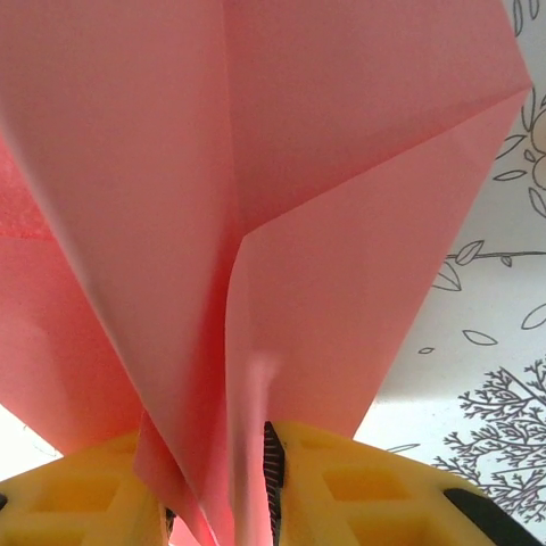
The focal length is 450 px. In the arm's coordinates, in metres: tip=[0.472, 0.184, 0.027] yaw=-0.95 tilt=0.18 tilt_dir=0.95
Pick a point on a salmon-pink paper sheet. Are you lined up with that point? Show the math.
Salmon-pink paper sheet: pixel (255, 173)
Going straight down, the gripper lands at: (222, 441)
Gap right in the picture ~ 0.007 m
Gap up in the picture ~ 0.054 m
Picture right, in the arm's axes = (cos(yaw), sin(yaw)) = (cos(-0.95), sin(-0.95)) = (0.582, -0.813)
Picture up, in the arm's axes = (-sin(yaw), cos(yaw)) = (0.813, 0.582)
Move = gap right * picture right + gap up * picture up = 0.007 * (0.582, -0.813) + 0.054 * (0.813, 0.582) = (0.048, 0.026) m
New position = tip + move = (0.472, 0.184) + (0.048, 0.026) = (0.520, 0.210) m
Distance to move = sqrt(0.048**2 + 0.026**2) = 0.055 m
Lined up (within 0.02 m)? 0.055 >= 0.02, so no
